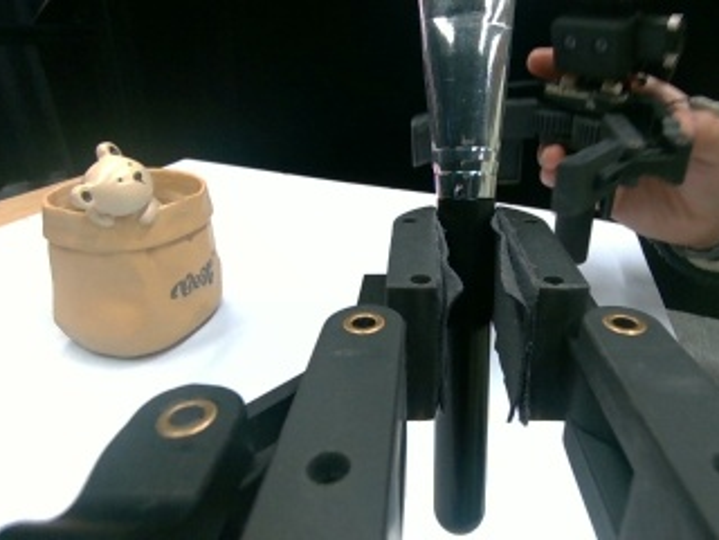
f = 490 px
### what depth is the brush at
9.9cm

### What is the Euclidean distance between the tan pouch @ (129, 275) and the brush @ (463, 372)?
20.5cm

### Next: overall length of the tan pouch.
10.4cm

